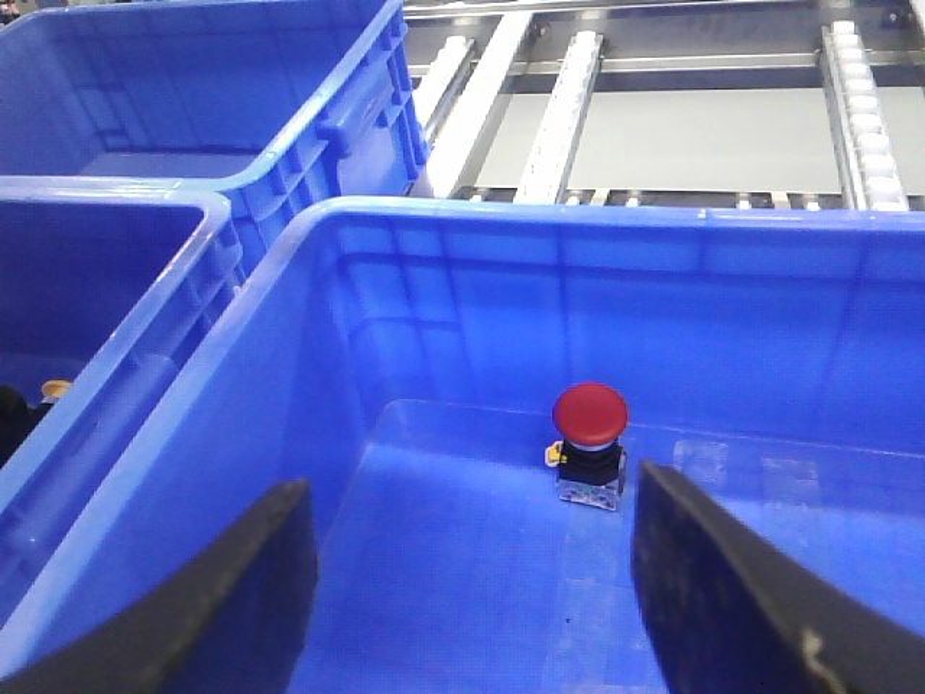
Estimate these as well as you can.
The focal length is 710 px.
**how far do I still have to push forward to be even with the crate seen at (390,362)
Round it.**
13 inches.

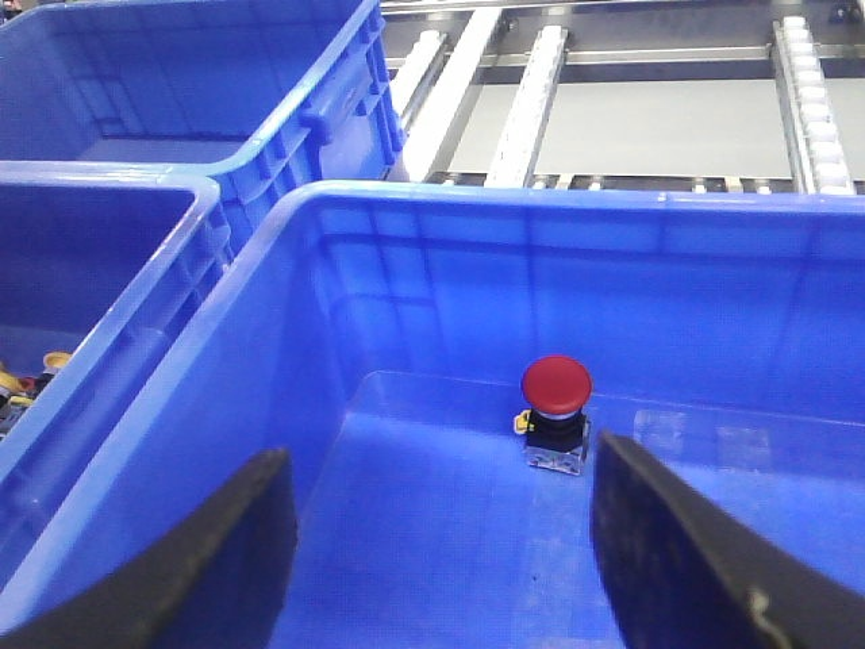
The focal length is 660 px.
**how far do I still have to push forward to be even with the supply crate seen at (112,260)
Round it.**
14 inches.

